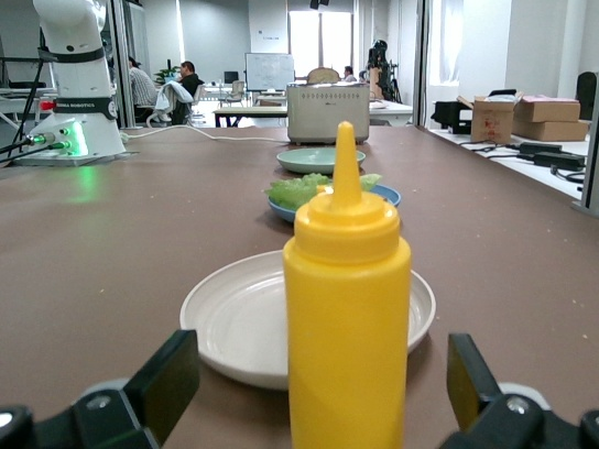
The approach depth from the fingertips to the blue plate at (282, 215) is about 16in.
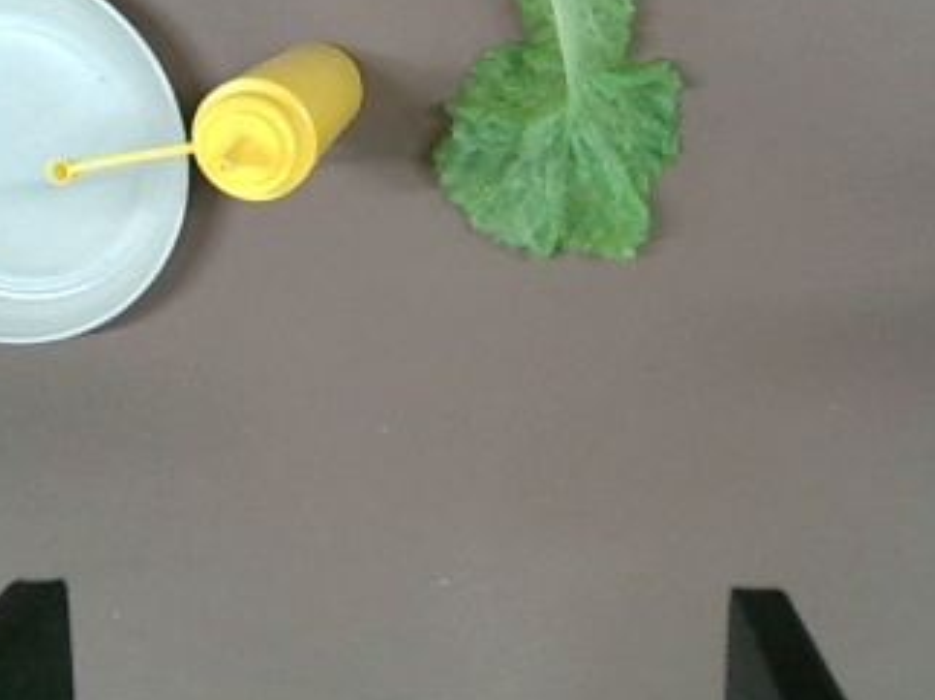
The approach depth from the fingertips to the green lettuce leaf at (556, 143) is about 15in.
